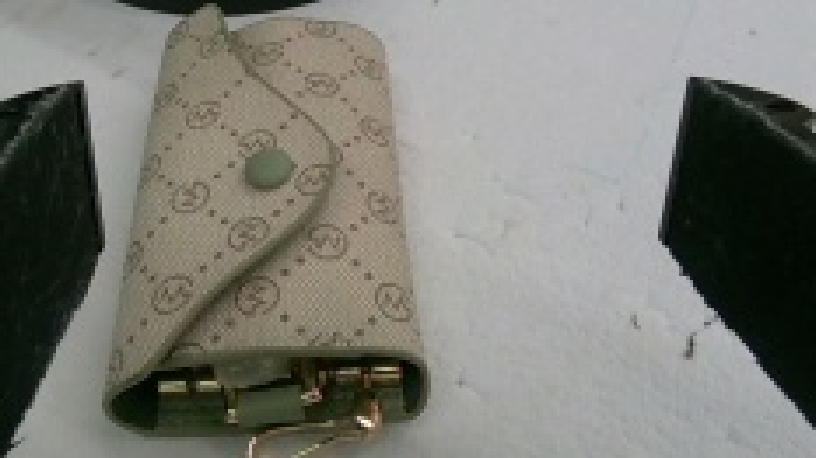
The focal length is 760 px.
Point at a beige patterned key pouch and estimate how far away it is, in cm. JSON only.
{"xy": [267, 330], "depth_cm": 14.1}
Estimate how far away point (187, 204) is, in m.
0.16
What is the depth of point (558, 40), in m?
0.23
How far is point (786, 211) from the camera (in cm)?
8.3
